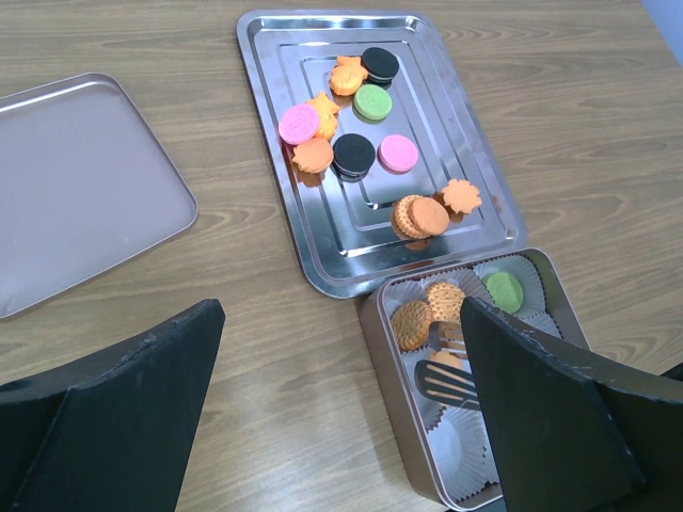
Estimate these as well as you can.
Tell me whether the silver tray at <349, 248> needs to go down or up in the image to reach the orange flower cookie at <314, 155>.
up
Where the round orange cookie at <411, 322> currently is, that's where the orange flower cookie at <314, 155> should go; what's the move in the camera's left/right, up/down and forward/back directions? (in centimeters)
9.0 cm right, 16.1 cm down, 5.4 cm back
